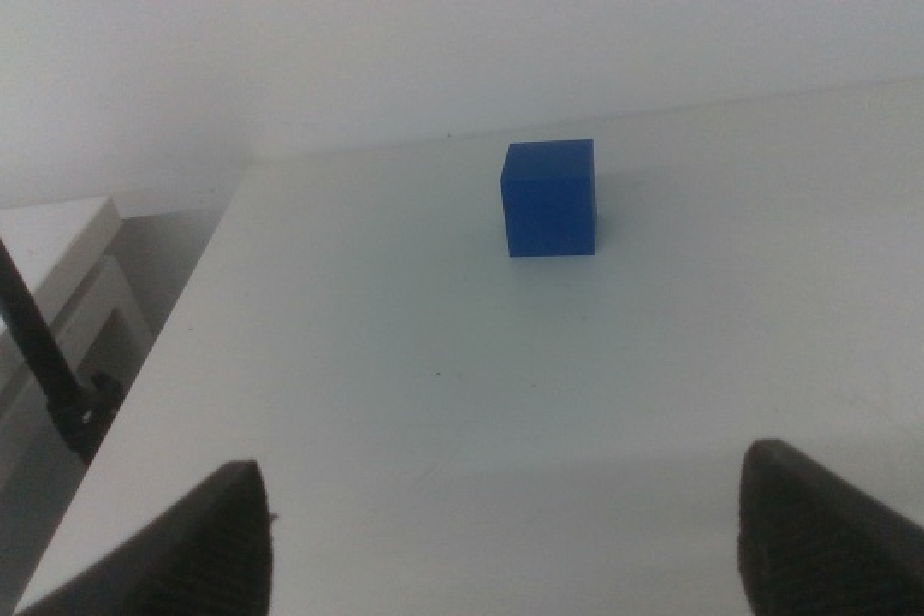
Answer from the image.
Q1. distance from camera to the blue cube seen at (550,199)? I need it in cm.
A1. 40.8 centimeters.

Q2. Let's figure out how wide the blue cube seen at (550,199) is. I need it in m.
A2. 0.049 meters.

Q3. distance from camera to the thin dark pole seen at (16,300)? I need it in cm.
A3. 41.3 centimeters.

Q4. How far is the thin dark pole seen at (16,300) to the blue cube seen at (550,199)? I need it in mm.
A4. 288 millimeters.

